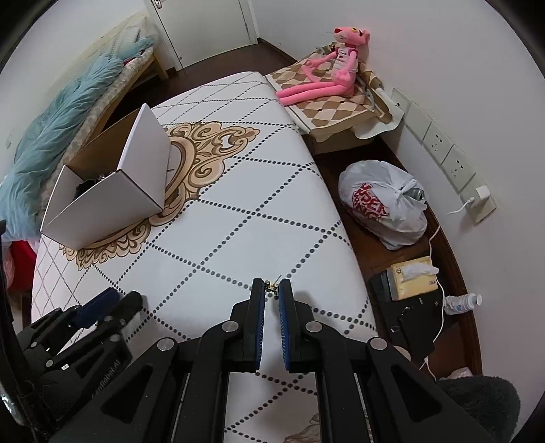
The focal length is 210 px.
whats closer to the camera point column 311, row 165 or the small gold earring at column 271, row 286 small gold earring at column 271, row 286
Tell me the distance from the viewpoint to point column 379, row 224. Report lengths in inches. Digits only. 18.7
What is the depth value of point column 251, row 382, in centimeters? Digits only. 11.7
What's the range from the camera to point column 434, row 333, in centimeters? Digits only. 40.1
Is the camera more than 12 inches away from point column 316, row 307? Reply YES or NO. NO.
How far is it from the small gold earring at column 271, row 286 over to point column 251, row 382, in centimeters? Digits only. 7.2
